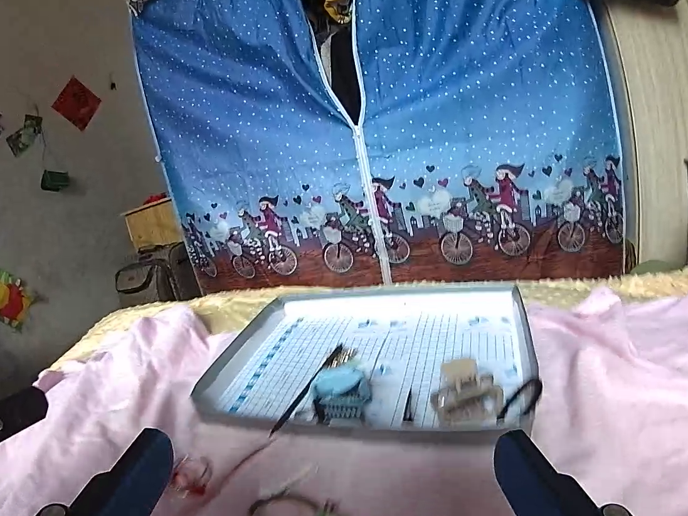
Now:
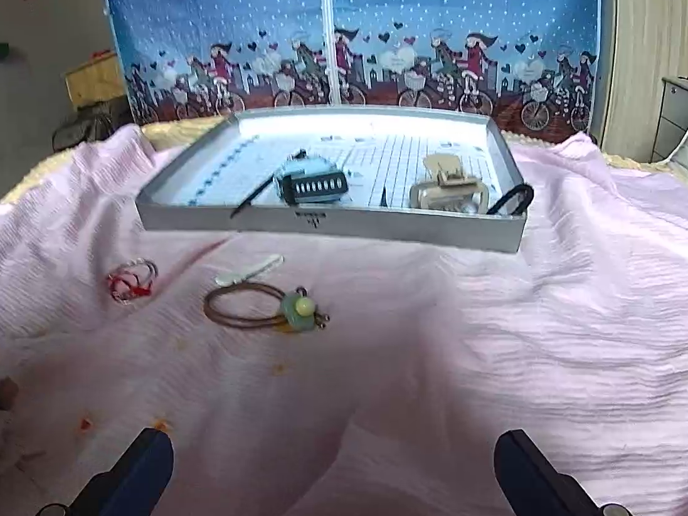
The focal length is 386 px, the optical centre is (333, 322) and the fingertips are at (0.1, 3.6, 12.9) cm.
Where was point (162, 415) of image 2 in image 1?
out of view
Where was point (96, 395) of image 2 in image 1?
out of view
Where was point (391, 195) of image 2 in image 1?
[416, 395]
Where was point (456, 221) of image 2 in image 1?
[467, 433]
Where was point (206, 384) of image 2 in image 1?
out of view
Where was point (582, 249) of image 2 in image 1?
[590, 436]
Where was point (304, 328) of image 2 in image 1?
out of view
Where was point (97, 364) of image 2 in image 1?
out of view
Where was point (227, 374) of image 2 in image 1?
out of view
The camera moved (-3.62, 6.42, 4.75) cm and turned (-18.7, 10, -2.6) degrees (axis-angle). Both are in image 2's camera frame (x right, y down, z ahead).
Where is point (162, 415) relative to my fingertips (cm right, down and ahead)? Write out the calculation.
Match in image 1: out of view, so can't triangulate
Depth: about 15.2 cm
Right of the camera: about -7.4 cm
Down from the camera: about 4.0 cm
From the fingertips = (right, down, depth) - fingertips = (-7.4, 4.0, 15.2) - (0.1, 3.6, 12.9) = (-7.5, 0.4, 2.3) cm
Is that point where the fingertips would close? no
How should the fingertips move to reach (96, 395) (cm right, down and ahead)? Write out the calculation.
Match in image 1: out of view, so can't triangulate
Depth: about 16.0 cm
Right of the camera: about -11.6 cm
Down from the camera: about 3.6 cm
From the fingertips = (right, down, depth) - fingertips = (-11.6, 3.6, 16.0) - (0.1, 3.6, 12.9) = (-11.7, 0.0, 3.1) cm
Is that point where the fingertips would close? no
